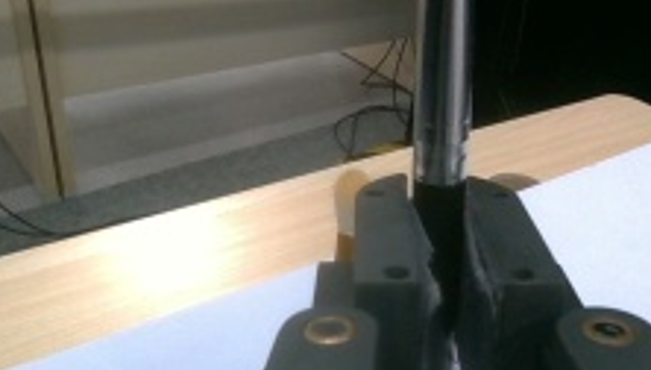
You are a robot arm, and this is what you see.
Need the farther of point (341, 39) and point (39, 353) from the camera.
point (341, 39)
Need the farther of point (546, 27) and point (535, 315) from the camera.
point (546, 27)
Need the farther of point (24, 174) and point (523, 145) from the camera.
point (24, 174)
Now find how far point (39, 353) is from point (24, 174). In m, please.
1.39
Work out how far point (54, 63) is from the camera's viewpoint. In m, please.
1.33
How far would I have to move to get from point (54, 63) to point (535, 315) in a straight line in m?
1.41
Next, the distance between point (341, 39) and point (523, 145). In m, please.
1.34
